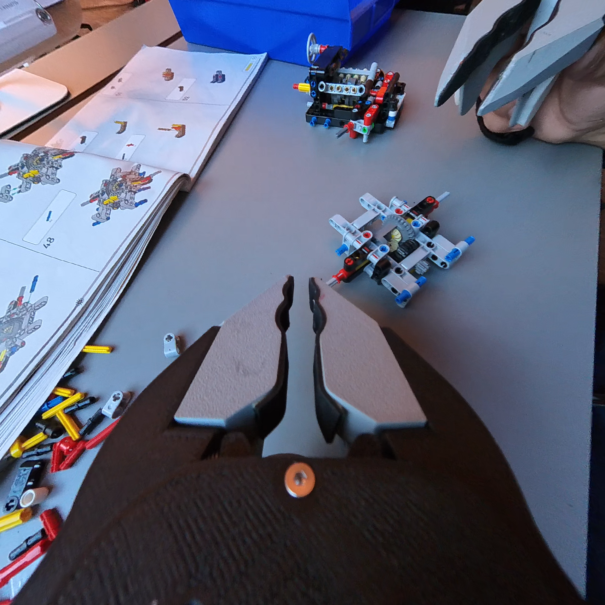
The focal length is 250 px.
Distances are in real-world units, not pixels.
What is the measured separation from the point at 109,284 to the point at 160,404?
171 mm

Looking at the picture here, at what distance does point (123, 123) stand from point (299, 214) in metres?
0.252

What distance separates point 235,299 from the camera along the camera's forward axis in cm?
19.1

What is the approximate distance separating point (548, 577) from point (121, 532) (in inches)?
2.81

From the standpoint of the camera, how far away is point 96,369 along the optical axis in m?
0.172

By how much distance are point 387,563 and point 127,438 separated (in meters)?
0.059

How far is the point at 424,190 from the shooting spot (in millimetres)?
229

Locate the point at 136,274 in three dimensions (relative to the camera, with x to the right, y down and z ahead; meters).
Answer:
(-0.134, -0.023, 0.206)

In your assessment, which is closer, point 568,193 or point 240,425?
point 240,425

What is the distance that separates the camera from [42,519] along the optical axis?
0.431 feet

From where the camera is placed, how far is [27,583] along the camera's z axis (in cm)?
4.1

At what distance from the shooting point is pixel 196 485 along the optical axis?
49 millimetres

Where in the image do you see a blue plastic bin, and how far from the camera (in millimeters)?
[278, 26], 318 millimeters

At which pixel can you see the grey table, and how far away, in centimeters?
[249, 209], 23.0 centimeters

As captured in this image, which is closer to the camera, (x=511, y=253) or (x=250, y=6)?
(x=511, y=253)

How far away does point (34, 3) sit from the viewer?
270mm

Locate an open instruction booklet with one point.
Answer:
[98, 196]

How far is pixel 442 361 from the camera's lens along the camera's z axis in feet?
0.531

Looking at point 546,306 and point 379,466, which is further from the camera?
point 546,306

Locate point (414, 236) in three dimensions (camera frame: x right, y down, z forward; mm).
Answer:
(81, -48, 183)
